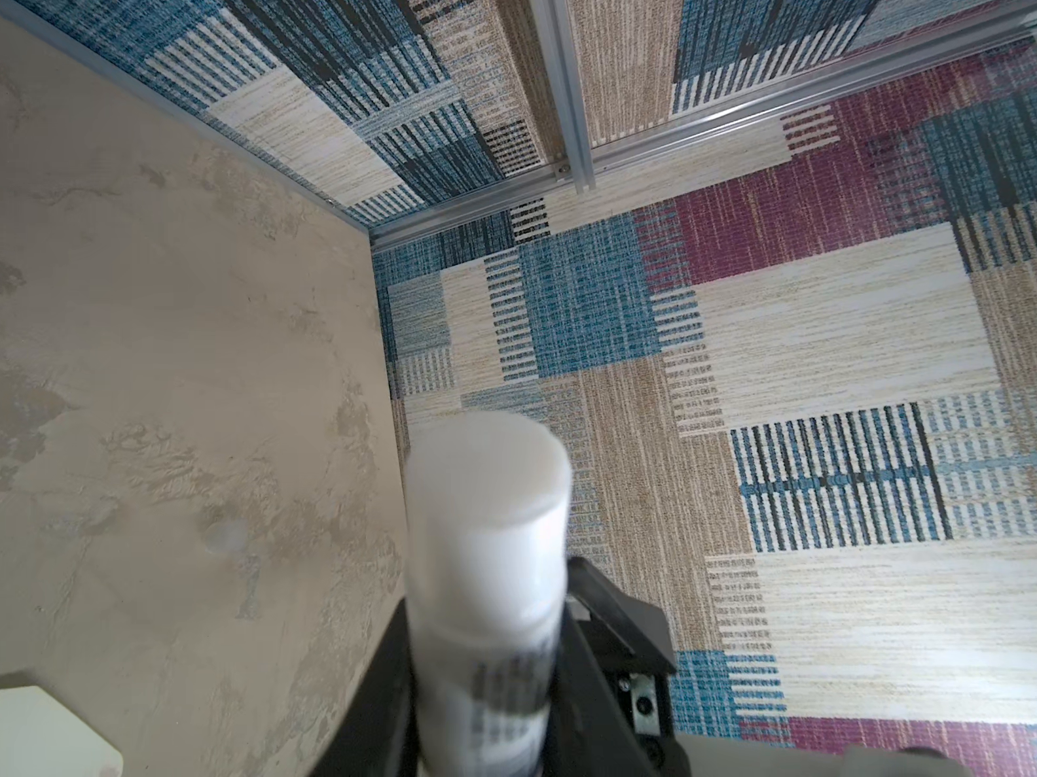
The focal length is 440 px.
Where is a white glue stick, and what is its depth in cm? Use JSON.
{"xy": [471, 680], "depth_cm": 6.5}
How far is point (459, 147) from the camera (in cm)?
63.8
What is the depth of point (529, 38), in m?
0.47
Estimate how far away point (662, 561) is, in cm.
64.6
